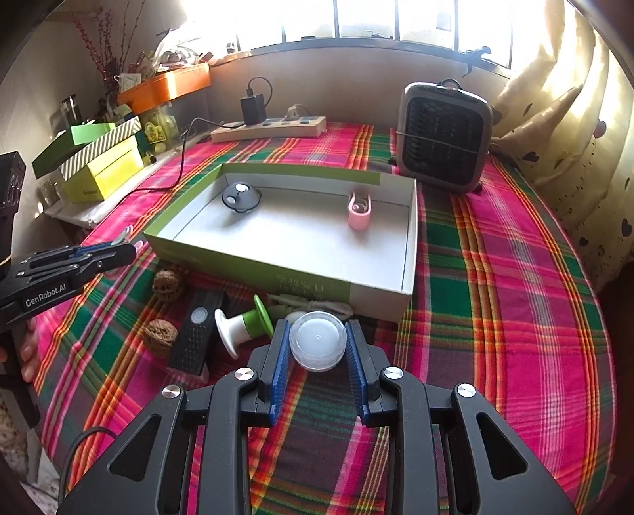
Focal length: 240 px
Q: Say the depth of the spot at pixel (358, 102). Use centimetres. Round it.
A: 48
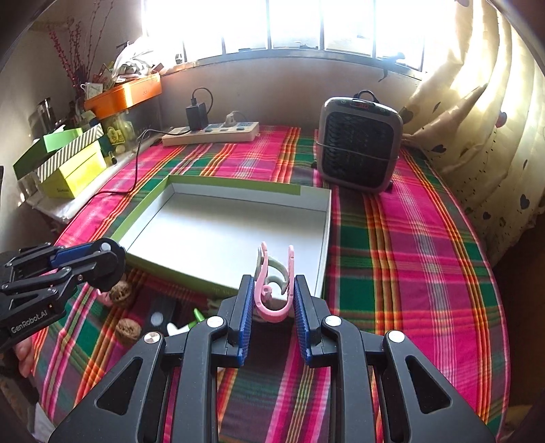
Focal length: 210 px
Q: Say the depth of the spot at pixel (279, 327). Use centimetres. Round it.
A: 17
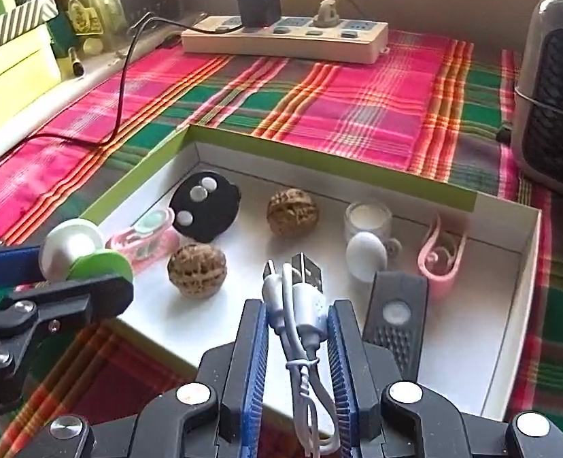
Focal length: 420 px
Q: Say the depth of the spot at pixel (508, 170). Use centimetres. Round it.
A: 27
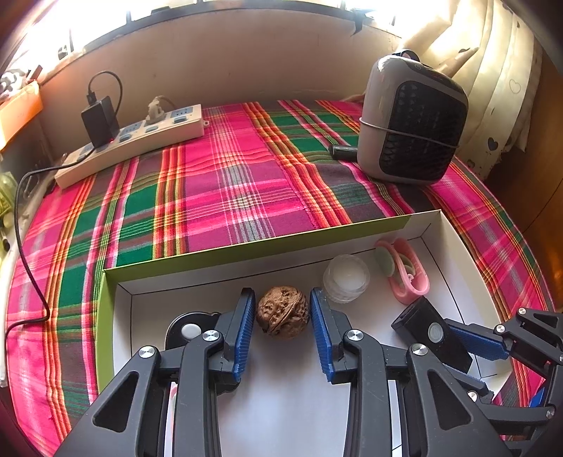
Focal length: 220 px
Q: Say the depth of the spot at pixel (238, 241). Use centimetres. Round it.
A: 15
